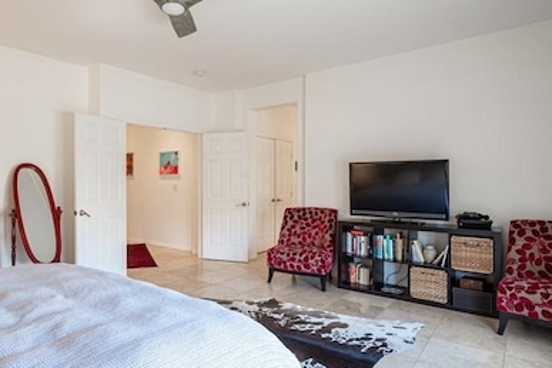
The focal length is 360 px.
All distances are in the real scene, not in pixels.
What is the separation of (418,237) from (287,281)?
61.6 inches

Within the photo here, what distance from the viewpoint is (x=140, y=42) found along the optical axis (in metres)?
3.47

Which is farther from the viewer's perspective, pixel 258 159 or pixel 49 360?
pixel 258 159

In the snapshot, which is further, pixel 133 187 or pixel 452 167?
pixel 133 187

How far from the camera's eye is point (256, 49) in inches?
152

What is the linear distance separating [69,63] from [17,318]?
12.0ft

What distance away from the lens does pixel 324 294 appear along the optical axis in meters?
4.10

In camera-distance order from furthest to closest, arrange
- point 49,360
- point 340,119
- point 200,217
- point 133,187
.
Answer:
point 133,187 > point 200,217 > point 340,119 > point 49,360

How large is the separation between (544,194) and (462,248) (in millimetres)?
861

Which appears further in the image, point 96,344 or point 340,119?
point 340,119

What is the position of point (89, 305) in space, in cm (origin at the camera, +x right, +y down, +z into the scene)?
(-86, 56, 154)

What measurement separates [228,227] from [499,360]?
3.64 metres

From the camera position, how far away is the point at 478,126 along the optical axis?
13.2 feet

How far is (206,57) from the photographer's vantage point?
402 cm

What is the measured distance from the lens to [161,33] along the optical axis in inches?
130

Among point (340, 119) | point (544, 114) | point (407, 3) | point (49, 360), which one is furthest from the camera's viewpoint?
point (340, 119)

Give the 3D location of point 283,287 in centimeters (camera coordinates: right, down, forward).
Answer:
(4, 121, 431)

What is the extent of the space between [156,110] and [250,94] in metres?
1.49

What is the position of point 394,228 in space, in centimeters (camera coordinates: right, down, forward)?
(122, 48, 416)

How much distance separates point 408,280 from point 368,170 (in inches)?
48.0

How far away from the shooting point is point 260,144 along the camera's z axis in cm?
589

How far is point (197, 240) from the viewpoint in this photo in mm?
6035

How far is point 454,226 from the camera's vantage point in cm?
398
